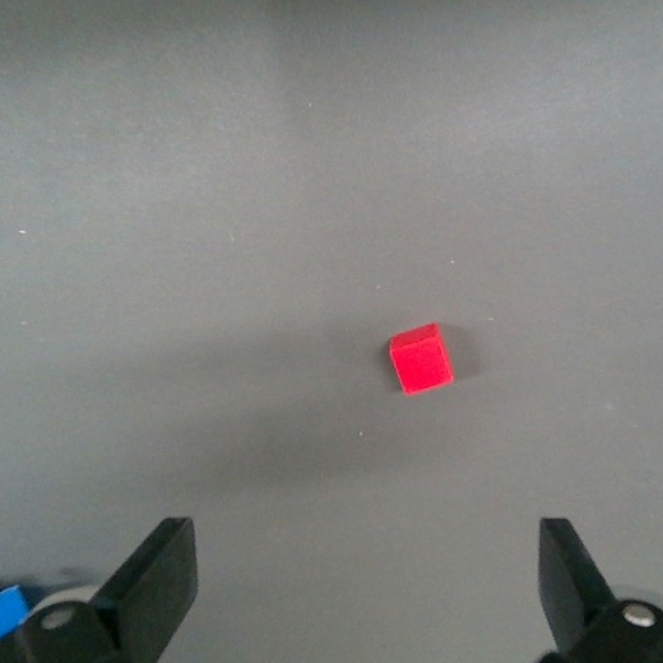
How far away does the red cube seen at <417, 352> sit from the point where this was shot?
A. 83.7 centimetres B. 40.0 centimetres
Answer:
B.
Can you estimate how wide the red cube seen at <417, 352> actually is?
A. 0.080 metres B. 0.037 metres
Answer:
B.
